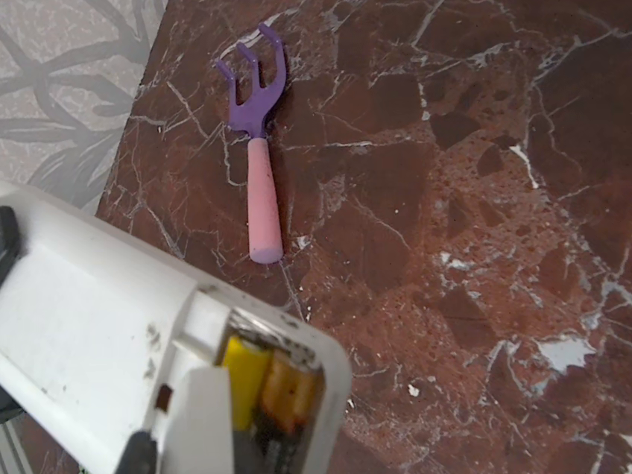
i need the depth for the spot at (x=541, y=10)
(in cm)
=> 32.4 cm
How far does the spot at (x=586, y=321) sit from the spot at (x=78, y=374) (cm)?
=> 23.8 cm
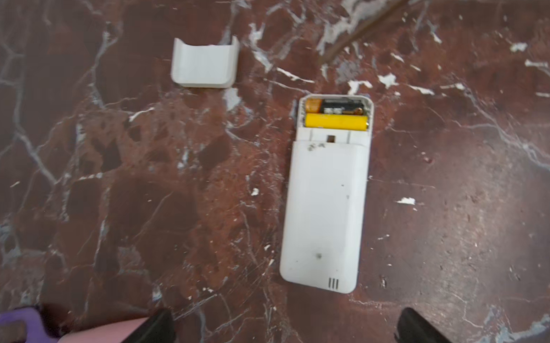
i need the depth for the spot at (x=294, y=3)
(in cm)
=> 20.1 cm
How far does the spot at (x=537, y=292) sit from the spot at (x=310, y=339) (cm)?
=> 15.0 cm
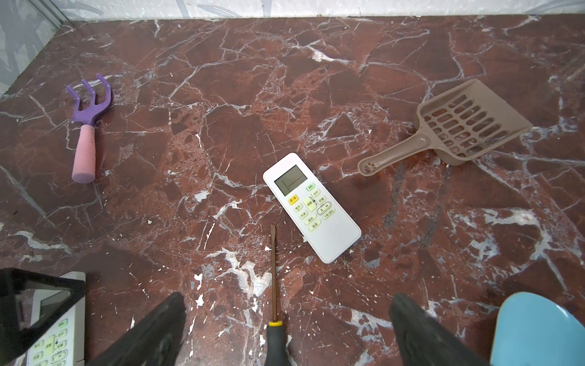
i need the depth for the spot at (x=225, y=176)
(in cm)
=> 29.7 cm
How far does the spot at (x=225, y=176) sit from the spot at (x=184, y=129) (cm)?
=> 11.8 cm
